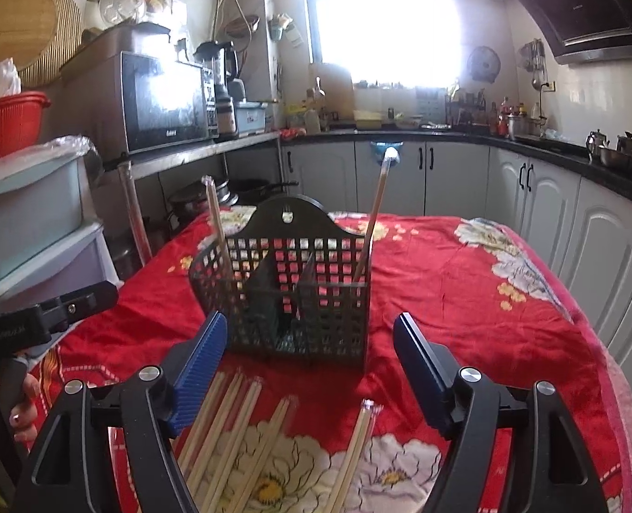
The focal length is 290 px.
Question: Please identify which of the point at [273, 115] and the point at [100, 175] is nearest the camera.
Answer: the point at [100, 175]

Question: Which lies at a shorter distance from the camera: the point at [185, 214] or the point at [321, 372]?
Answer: the point at [321, 372]

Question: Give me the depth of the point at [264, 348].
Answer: 29.3 cm

